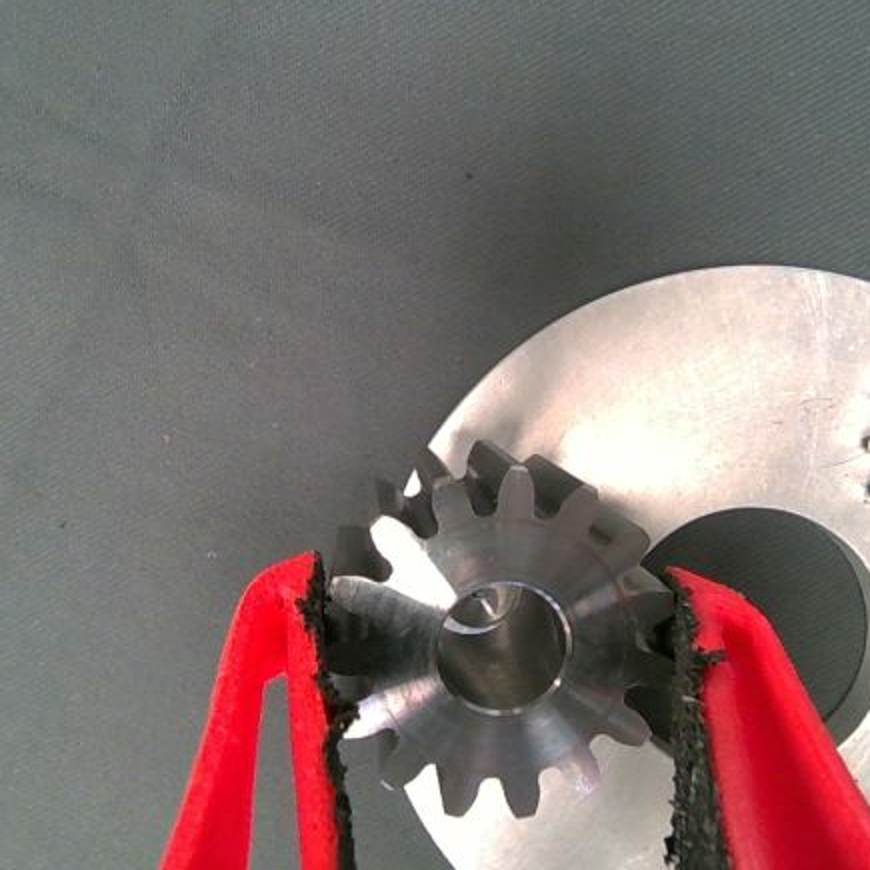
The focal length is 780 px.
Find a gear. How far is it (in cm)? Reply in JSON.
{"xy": [491, 649], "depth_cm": 9.3}
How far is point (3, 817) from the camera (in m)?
0.15
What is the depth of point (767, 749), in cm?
7.1
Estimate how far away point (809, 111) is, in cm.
14.1
